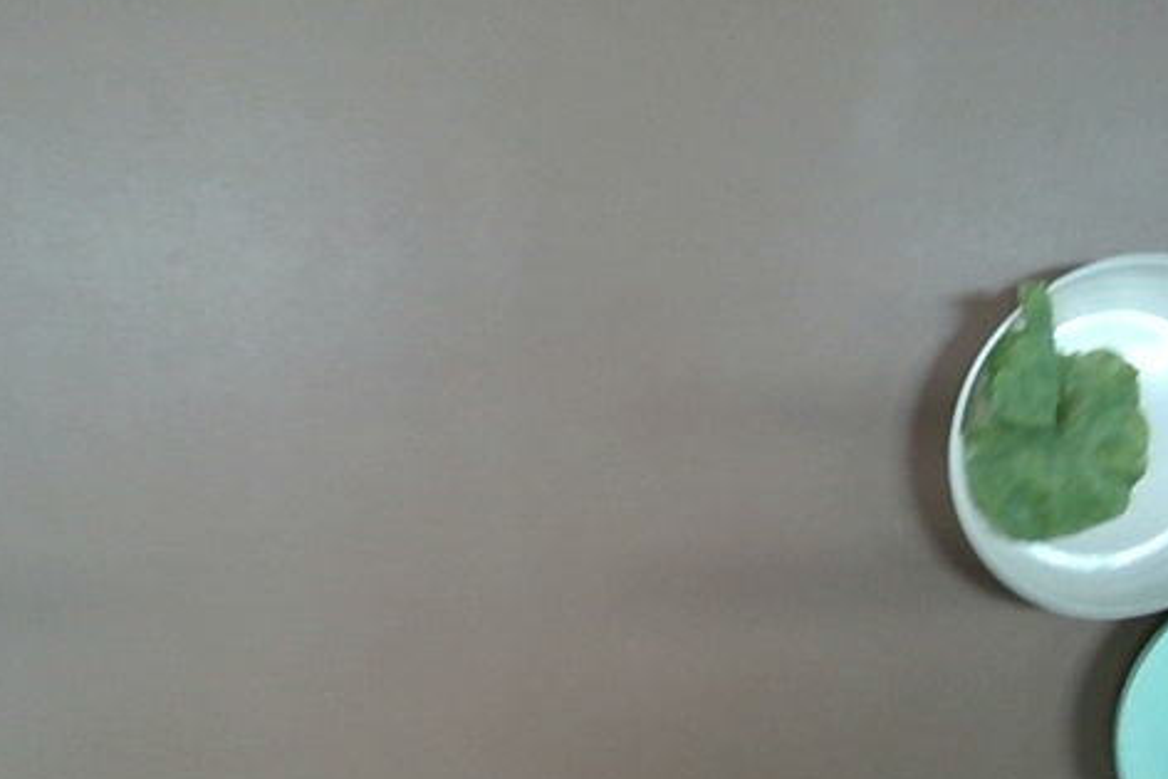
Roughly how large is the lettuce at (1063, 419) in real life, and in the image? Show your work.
Real size ≈ 11.0 cm
Edges: (1009, 536), (1095, 352)
Size in pixels = √((1095 − 1009)² + (536 − 352)²) = 203 px
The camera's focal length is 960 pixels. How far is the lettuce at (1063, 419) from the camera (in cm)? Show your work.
Distance from the camera = focal length × real size ÷ size in pixels = 960 × 11.0 ÷ 203 = 52.0 cm
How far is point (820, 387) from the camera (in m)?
0.54
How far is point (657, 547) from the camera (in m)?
0.56
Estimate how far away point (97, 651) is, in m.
0.57
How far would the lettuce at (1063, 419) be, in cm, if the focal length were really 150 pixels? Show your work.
Distance from the camera = focal length × real size ÷ size in pixels = 150 × 11.0 ÷ 203 = 8.1 cm
